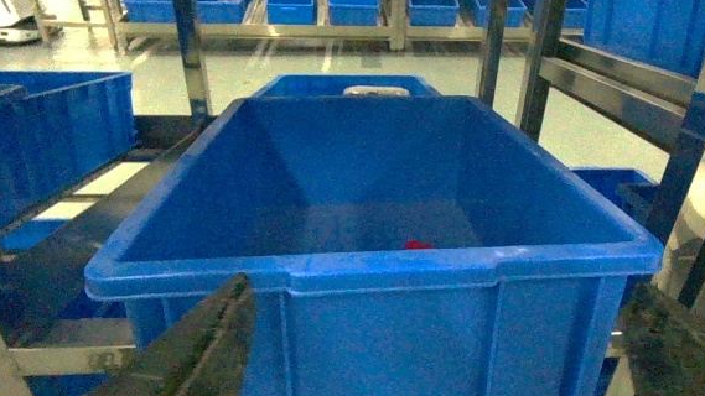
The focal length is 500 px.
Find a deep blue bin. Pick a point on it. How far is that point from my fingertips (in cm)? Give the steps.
Where the fingertips would meet: at (438, 292), depth ≈ 10.1 cm
Deep blue bin: at (466, 343), depth ≈ 31.9 cm
Ahead = object depth - fingertip depth = 31.9 - 10.1 = 21.8 cm
Right of the fingertips ≈ 3.7 cm
Down from the fingertips ≈ 8.3 cm
Straight-line distance = √(ahead² + right² + down²) = √(21.8² + 3.7² + 8.3²) = 23.6 cm
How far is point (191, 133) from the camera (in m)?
1.04
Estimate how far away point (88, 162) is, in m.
0.93
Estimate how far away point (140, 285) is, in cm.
26.8
